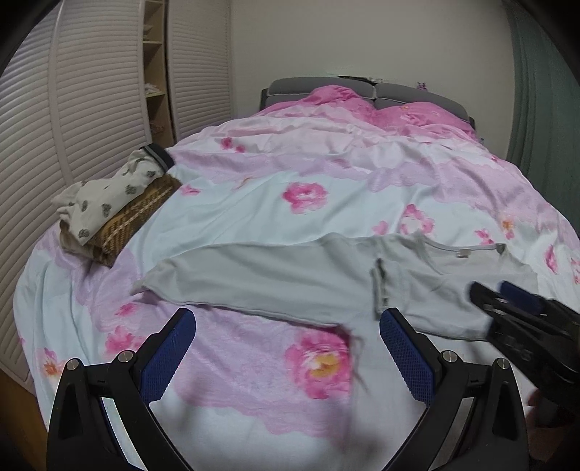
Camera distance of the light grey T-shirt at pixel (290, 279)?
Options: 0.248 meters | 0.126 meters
0.248 meters
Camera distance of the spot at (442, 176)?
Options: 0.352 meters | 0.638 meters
0.352 meters
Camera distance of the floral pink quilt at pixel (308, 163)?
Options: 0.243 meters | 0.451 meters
0.451 meters
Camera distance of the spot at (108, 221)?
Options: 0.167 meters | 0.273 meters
0.273 meters
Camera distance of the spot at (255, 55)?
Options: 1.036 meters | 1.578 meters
1.578 meters
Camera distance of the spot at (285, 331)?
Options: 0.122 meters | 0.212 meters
0.212 meters
